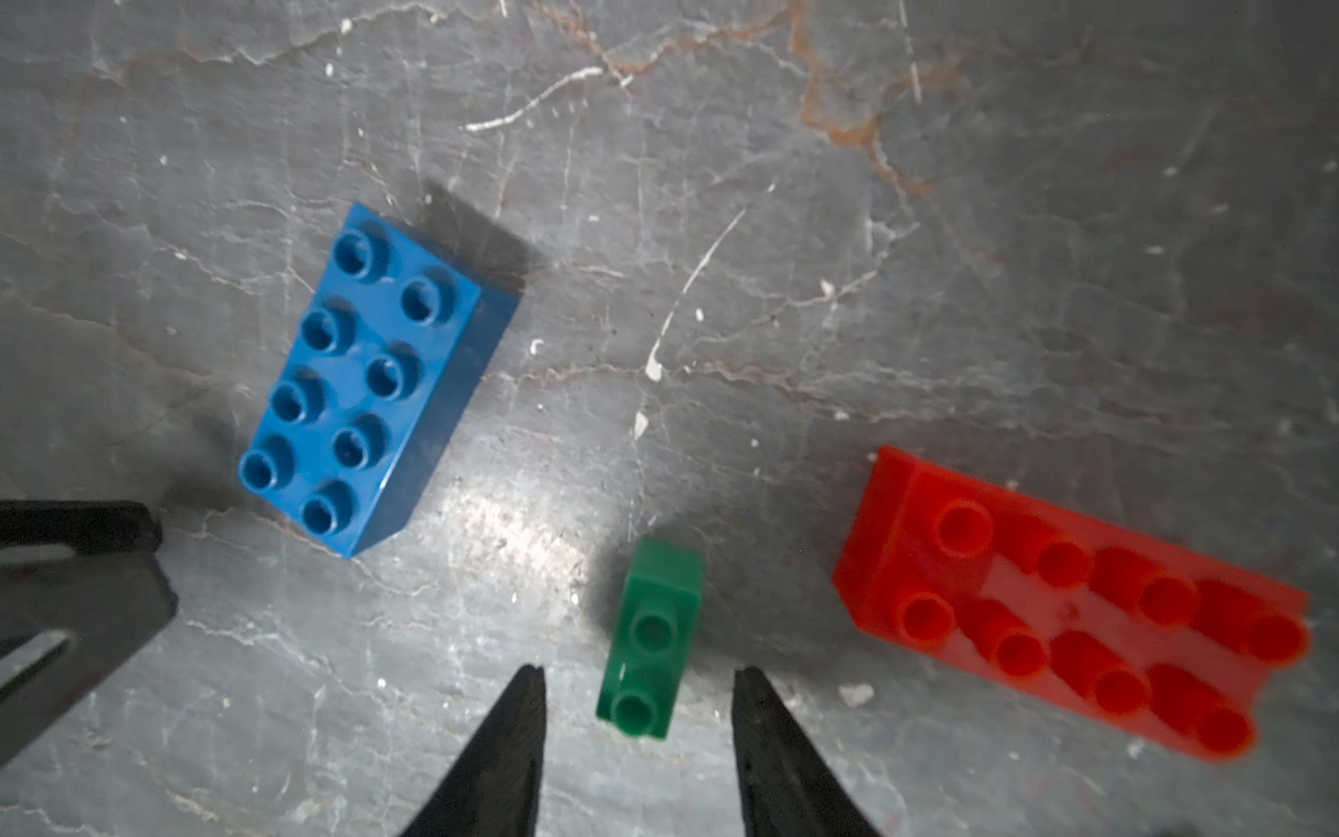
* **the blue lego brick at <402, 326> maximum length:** 6 cm
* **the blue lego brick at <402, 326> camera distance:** 9 cm
